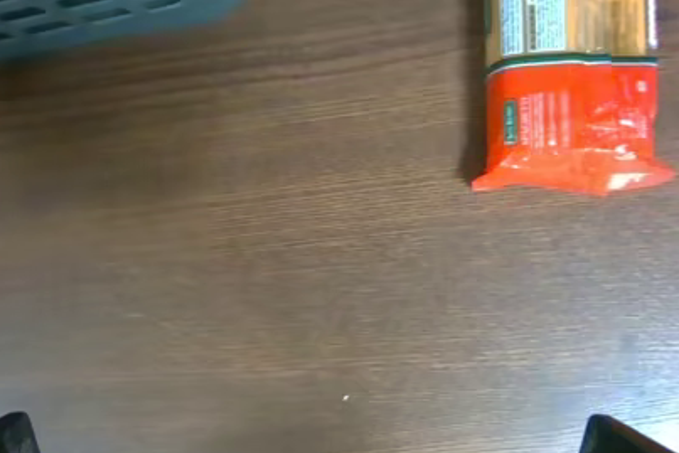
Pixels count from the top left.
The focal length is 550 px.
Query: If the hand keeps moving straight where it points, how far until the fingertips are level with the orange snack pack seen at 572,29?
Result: around 23.2 cm
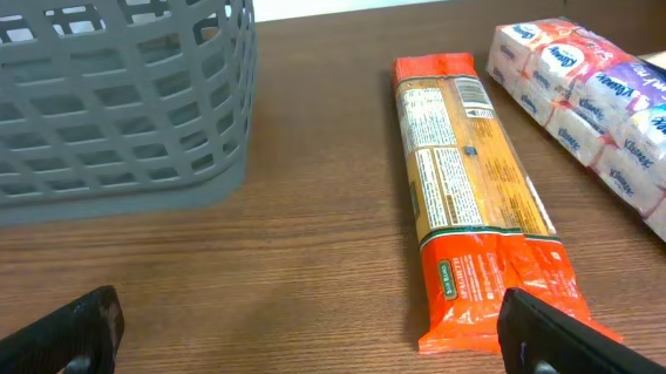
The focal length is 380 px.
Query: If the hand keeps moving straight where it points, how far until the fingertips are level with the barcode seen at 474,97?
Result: around 26.4 cm
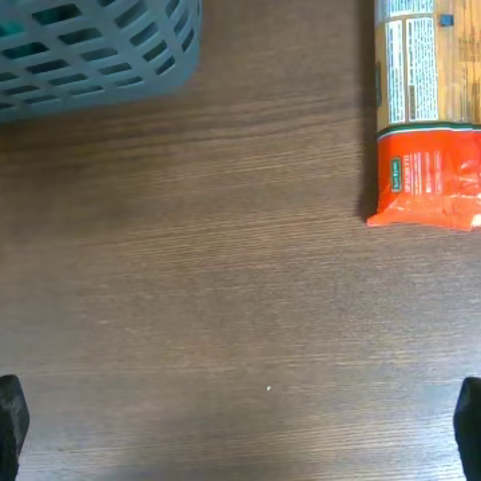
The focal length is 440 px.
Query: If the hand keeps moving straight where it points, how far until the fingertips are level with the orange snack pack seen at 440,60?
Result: around 25.2 cm
